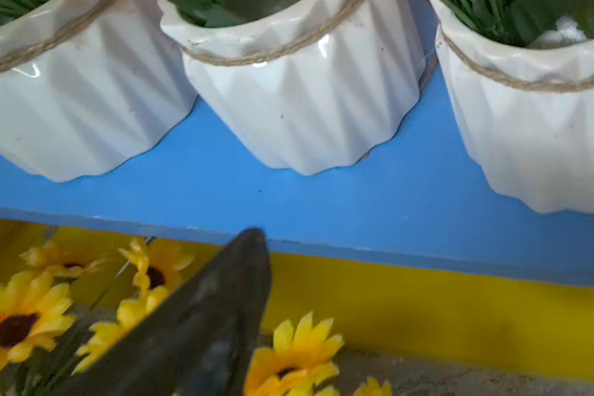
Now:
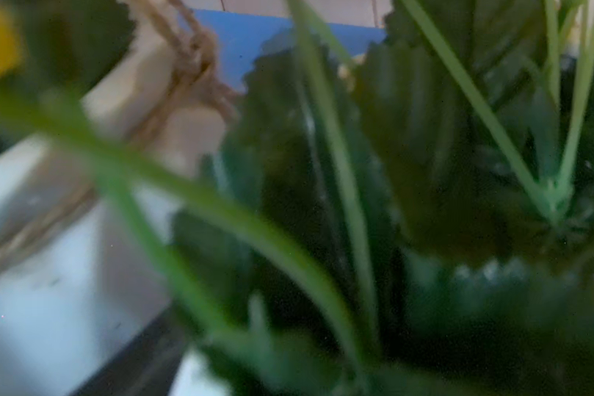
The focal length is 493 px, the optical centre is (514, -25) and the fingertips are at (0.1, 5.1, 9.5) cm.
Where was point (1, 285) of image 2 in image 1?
[345, 24]
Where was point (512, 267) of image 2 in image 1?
out of view
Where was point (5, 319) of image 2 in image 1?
[347, 39]
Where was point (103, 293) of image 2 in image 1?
[376, 33]
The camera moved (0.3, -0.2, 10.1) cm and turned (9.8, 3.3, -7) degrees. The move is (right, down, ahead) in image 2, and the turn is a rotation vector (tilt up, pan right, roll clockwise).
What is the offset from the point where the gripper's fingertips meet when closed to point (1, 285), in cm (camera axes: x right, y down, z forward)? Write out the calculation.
Same point in image 1: (345, 24)
Lens distortion: small
Corrected for the turn = (345, 24) rotated by (-9.8, -3.3, 7) degrees = (297, 89)
Parallax in x = 297 - 1 = 296 px
Pixels from centre = 297 - 514 = -217 px
Depth = (focal length · move right - pixels from centre · move ahead) / parallax = (493 · 0.3 - (-217) · 10.1) / 296 = (147.9 - (-2191.7)) / 296 = 2339.6 / 296 = 7.9 cm
Right of the camera ≈ -8.2 cm
Down from the camera ≈ 4.7 cm
Offset = (right, down, depth) - fingertips = (-8.2, 4.7, 7.9) - (0.1, 5.1, 9.5) = (-8.3, -0.4, -1.6) cm
Between the fingers? no
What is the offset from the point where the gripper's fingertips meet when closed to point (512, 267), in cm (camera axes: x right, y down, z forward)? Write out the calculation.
Same point in image 1: out of view, so can't triangulate
Depth ≈ 6.6 cm
Right of the camera ≈ 0.0 cm
Down from the camera ≈ 3.6 cm
Offset = (right, down, depth) - fingertips = (0.0, 3.6, 6.6) - (0.1, 5.1, 9.5) = (-0.1, -1.5, -2.9) cm
Between the fingers? no
